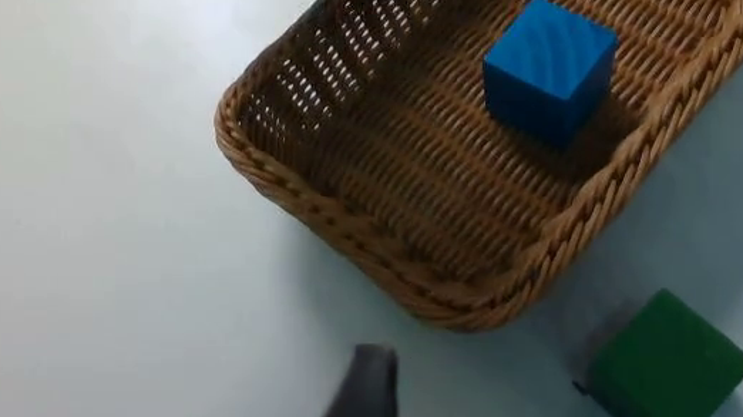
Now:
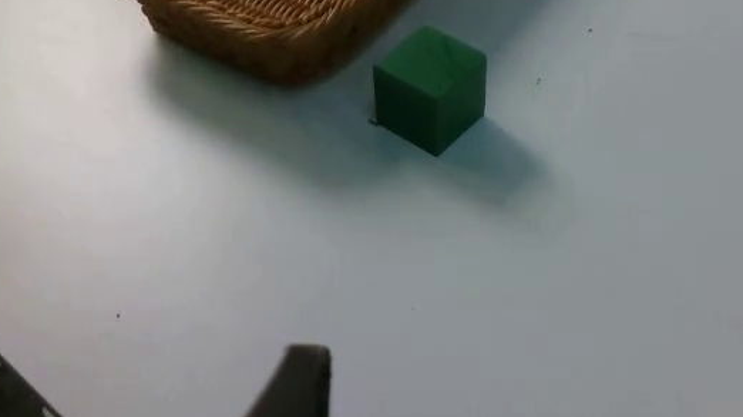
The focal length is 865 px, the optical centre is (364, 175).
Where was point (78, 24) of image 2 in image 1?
[208, 173]
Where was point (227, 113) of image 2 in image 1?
[387, 345]
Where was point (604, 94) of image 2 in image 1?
out of view
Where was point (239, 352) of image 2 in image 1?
out of view
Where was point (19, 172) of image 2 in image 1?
out of view
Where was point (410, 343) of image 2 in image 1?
out of view
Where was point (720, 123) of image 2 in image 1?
out of view
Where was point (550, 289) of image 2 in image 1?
out of view
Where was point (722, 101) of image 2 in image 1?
out of view
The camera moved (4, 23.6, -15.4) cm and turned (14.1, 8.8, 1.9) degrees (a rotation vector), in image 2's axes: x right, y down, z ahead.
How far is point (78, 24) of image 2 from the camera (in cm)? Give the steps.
Same point in image 1: (208, 173)
Lens distortion: small
Without the rotation = (208, 173) rotated by (-14.1, -8.8, -1.9) degrees = (61, 403)
Disparity in y = 403 − 24 = 379 px
Pixels from centre = 403 − 175 = 228 px
Depth = (focal length × move down − pixels from centre × move ahead) ÷ disparity = (865 × 23.6 − 228 × (-15.4)) ÷ 379 = (20414 − (-3511.2)) ÷ 379 = 23925.2 ÷ 379 = 63.1 cm
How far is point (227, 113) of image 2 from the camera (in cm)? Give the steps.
Same point in image 1: (387, 345)
Lens distortion: small
Without the rotation = (387, 345) rotated by (-14.1, -8.8, -1.9) degrees = (259, 586)
Disparity in y = 586 − 113 = 473 px
Pixels from centre = 586 − 175 = 411 px
Depth = (focal length × move down − pixels from centre × move ahead) ÷ disparity = (865 × 23.6 − 411 × (-15.4)) ÷ 473 = (20414 − (-6329.4)) ÷ 473 = 26743.4 ÷ 473 = 56.5 cm
